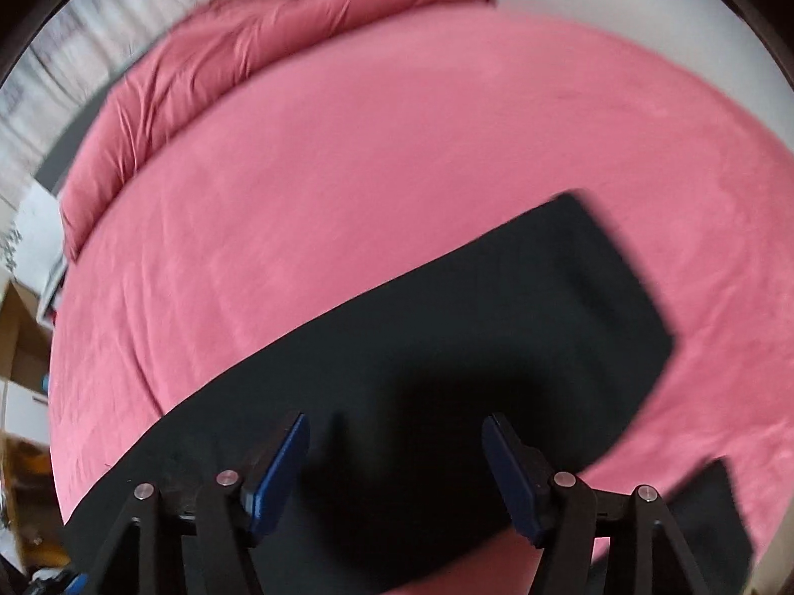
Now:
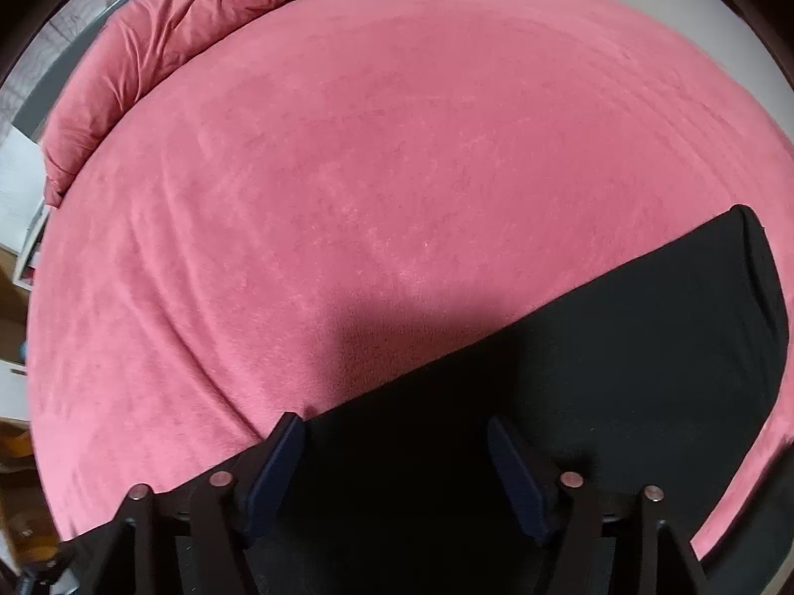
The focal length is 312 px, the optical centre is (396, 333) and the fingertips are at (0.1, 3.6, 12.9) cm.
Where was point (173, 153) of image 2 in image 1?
[150, 235]
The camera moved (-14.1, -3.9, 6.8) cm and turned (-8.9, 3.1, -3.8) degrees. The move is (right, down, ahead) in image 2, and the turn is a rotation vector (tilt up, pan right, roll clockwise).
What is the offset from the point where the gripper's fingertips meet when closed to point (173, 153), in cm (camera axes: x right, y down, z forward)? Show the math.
Same point in image 1: (150, 235)
Lens distortion: too large to triangulate
Depth by eye: about 15.8 cm
Right of the camera: about -16.8 cm
Down from the camera: about -13.6 cm
Offset = (right, down, depth) - fingertips = (-16.8, -13.6, 15.8) - (0.1, 3.6, 12.9) = (-16.9, -17.2, 2.9) cm
Would the fingertips close on that exact spot? no
